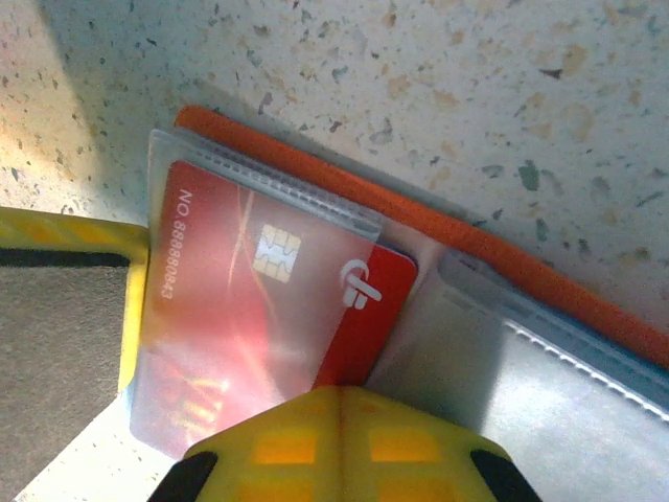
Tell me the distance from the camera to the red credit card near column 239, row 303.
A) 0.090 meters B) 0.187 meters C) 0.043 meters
A)
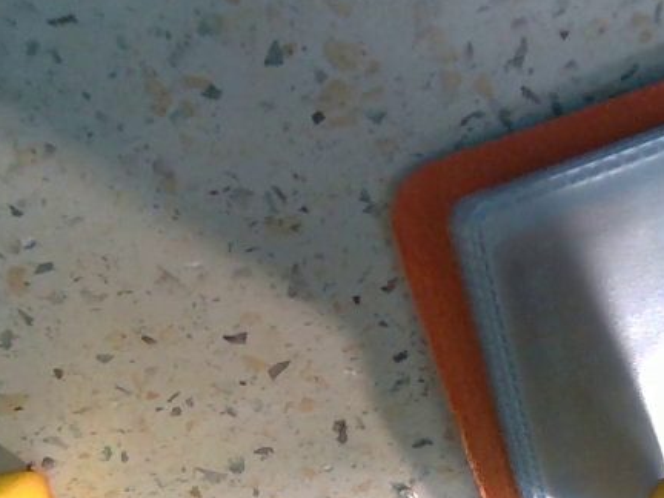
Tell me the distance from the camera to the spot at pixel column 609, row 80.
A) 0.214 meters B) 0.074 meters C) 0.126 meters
B)
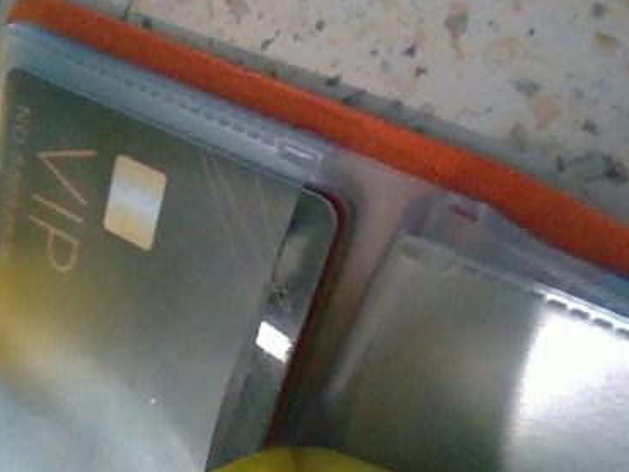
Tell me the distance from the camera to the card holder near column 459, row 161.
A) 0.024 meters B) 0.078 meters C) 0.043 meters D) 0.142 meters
B)
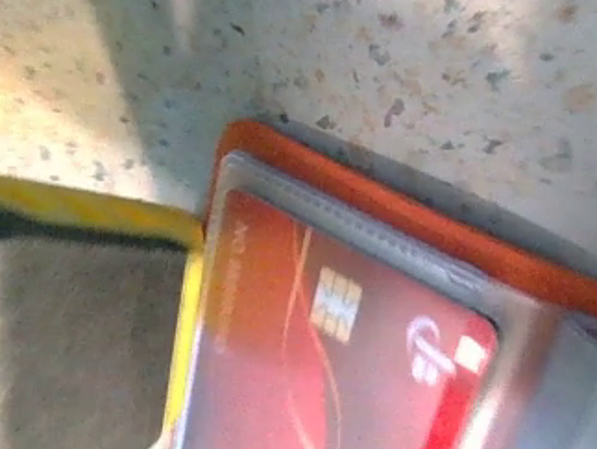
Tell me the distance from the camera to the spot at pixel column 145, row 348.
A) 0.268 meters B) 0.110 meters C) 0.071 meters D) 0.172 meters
B)
